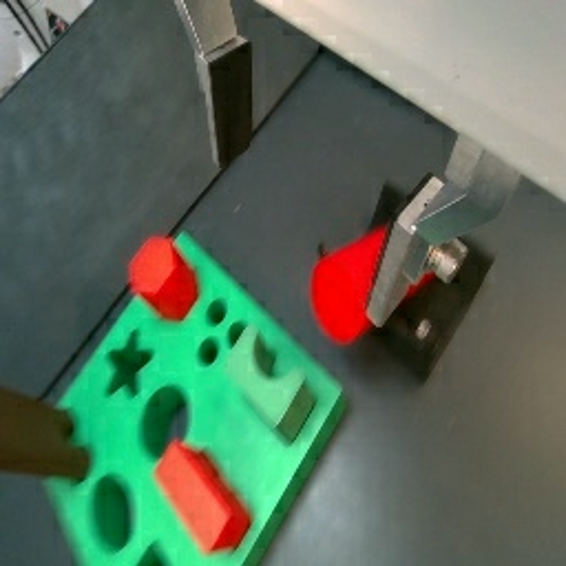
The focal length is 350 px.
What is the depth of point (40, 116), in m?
0.40
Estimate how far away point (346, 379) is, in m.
0.35
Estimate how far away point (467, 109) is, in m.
0.07
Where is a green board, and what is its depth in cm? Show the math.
Position in the image: (118, 516)
Opposite edges: (85, 364), (286, 509)
Size in pixels = sqrt((286 - 85)**2 + (509 - 364)**2) = 248 px
Actual size ~ 24.1 cm
Distance = focal length * actual size / size in pixels = 350 * 24.1 / 248 = 34.0 cm
